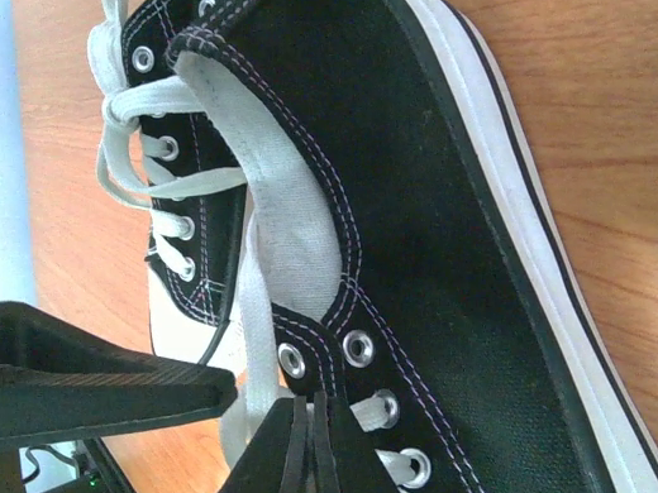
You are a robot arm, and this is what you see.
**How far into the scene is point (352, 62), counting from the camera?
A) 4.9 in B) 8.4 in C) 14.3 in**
A

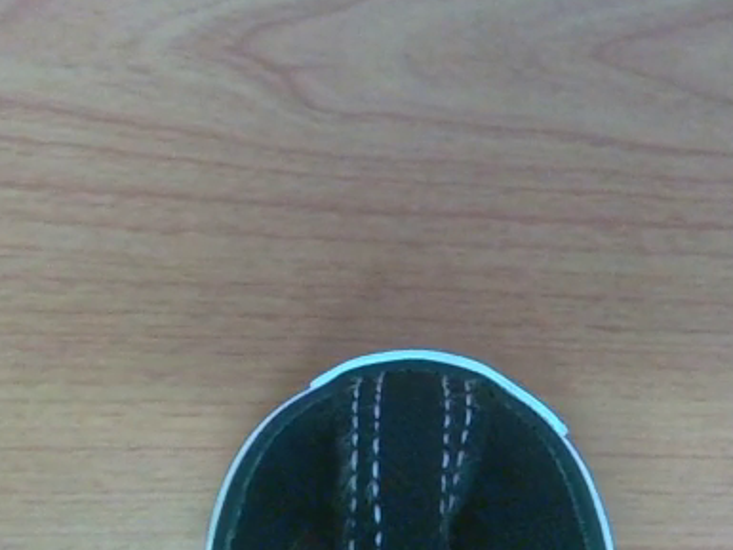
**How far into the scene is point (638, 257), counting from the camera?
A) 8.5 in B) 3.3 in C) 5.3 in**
C

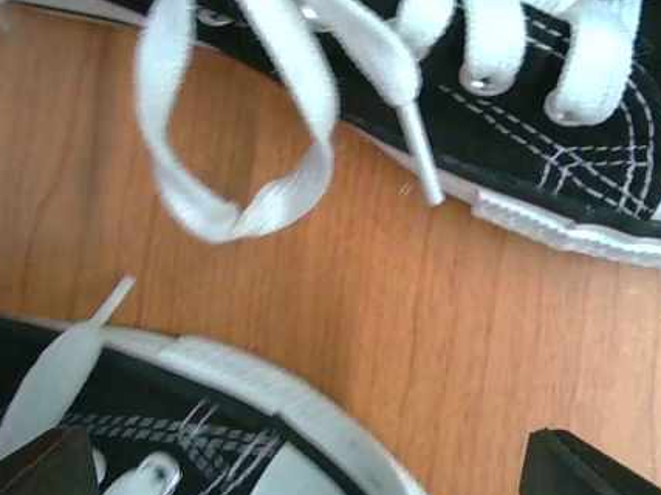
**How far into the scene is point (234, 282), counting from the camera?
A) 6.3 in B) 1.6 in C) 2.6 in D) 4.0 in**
A

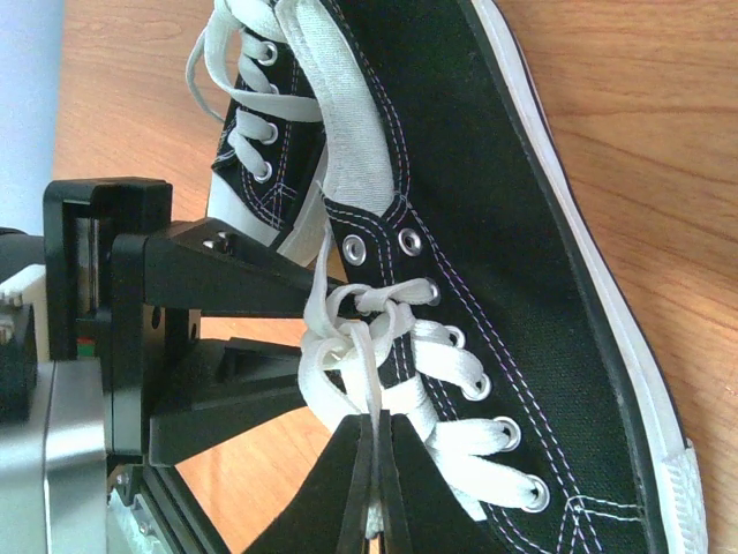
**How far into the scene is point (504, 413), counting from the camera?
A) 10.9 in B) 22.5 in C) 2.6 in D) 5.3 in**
D

